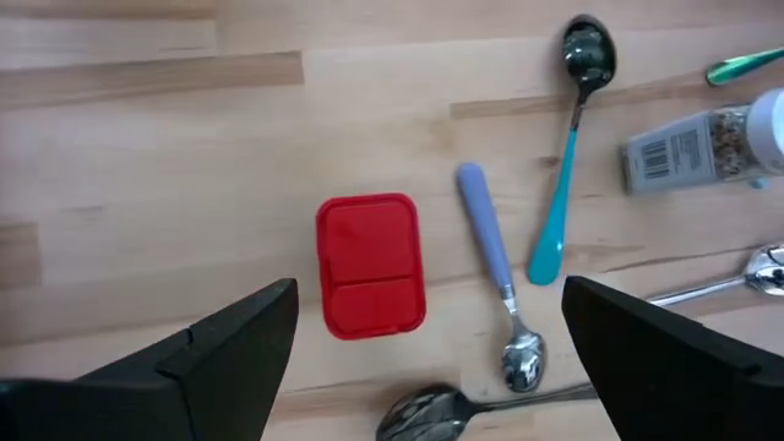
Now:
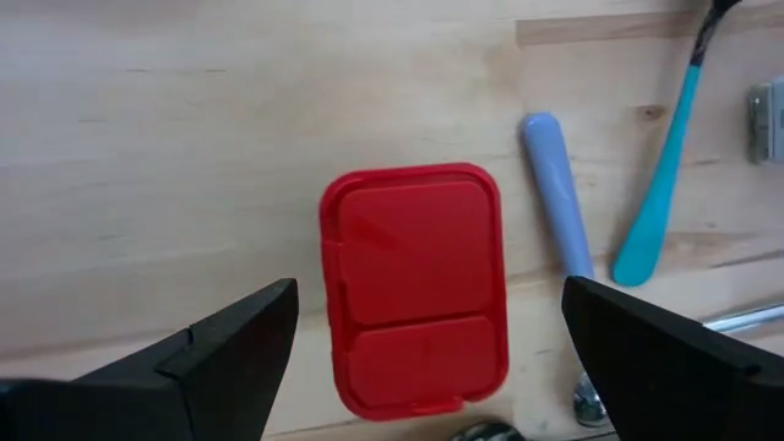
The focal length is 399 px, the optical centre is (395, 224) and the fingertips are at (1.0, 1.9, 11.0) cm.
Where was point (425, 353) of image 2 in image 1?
[375, 299]
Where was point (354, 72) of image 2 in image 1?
[343, 139]
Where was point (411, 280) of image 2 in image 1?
[366, 257]
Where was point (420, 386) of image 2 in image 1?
[373, 319]
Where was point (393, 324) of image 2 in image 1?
[356, 282]
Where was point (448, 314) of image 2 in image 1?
[388, 276]
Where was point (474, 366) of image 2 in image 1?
[403, 308]
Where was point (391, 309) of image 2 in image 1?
[355, 273]
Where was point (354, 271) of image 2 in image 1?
[334, 252]
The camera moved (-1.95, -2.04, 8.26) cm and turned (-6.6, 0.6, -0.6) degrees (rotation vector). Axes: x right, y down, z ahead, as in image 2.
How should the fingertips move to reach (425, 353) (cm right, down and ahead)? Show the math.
In image 1: (375, 299)
Lens distortion: small
Without the rotation = (375, 299) rotated by (6.6, -0.6, 0.6) degrees = (371, 252)
Disparity in y = 252 - 353 = -101 px
Pixels from centre = 252 - 224 = 28 px
Depth = (focal length * move down - pixels from centre * move ahead) / disparity = (399 * (-2.04) - 28 * 8.26) / (-101) = (-813.96 - 231.28) / (-101) = -1045.24 / (-101) = 10.3 cm
Right of the camera = (x - centre x) * depth / focal length = (425 - 395) * 10.3 / 399 = 0.8 cm
Down from the camera = (y - centre y) * depth / focal length = (353 - 224) * 10.3 / 399 = 3.3 cm
Offset = (right, down, depth) - fingertips = (0.8, 3.3, 10.3) - (1.0, 1.9, 11.0) = (-0.2, 1.4, -0.7) cm
Between the fingers? maybe
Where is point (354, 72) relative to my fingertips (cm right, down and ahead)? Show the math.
In image 1: (343, 139)
Lens distortion: small
Without the rotation = (343, 139) rotated by (6.6, -0.6, 0.6) degrees = (338, 89)
Disparity in y = 89 - 72 = 17 px
Pixels from centre = 89 - 224 = -135 px
Depth = (focal length * move down - pixels from centre * move ahead) / disparity = (399 * (-2.04) - (-135) * 8.26) / 17 = (-813.96 - (-1115.1)) / 17 = 301.14 / 17 = 17.7 cm
Right of the camera = (x - centre x) * depth / focal length = (354 - 395) * 17.7 / 399 = -1.8 cm
Down from the camera = (y - centre y) * depth / focal length = (72 - 224) * 17.7 / 399 = -6.7 cm
Offset = (right, down, depth) - fingertips = (-1.8, -6.7, 17.7) - (1.0, 1.9, 11.0) = (-2.8, -8.6, 6.7) cm
Between the fingers? no
